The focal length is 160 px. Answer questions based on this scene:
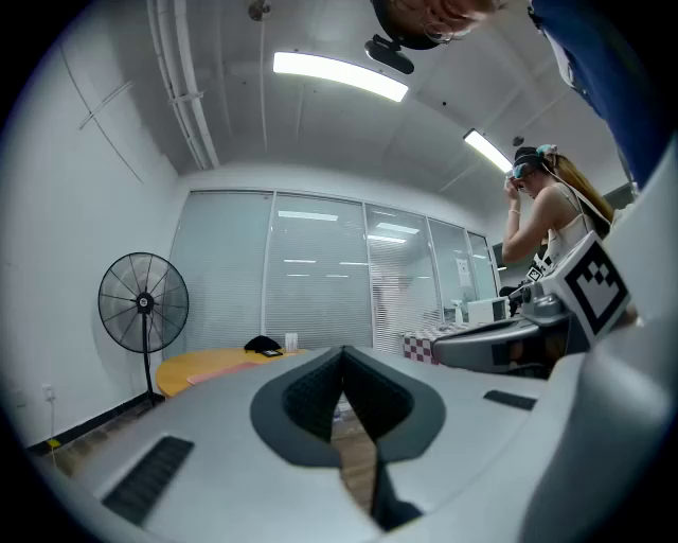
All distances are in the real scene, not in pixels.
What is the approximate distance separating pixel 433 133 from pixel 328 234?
2491 millimetres

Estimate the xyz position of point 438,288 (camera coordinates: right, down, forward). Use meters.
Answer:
(1.355, 0.246, 2.007)

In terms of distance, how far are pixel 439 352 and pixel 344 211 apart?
1.909 metres

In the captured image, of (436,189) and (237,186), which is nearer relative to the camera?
(237,186)

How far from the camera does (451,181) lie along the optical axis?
2296mm

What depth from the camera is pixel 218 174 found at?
1482mm

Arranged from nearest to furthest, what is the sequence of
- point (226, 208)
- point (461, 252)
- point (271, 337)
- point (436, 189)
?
point (271, 337) < point (226, 208) < point (461, 252) < point (436, 189)

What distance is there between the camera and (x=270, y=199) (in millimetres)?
1623

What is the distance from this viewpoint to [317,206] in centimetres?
176.9

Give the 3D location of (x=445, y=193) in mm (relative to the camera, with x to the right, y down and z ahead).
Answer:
(2137, -1581, 2716)

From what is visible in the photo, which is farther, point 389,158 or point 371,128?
point 389,158

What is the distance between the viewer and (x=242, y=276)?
4.463 feet

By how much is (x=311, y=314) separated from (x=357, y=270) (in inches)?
26.05

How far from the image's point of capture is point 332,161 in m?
2.007

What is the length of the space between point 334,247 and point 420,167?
257.3cm

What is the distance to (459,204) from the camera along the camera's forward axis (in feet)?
9.256

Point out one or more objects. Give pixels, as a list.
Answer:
- thin pink strip [224,373]

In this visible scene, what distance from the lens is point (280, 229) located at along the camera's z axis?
1574 mm
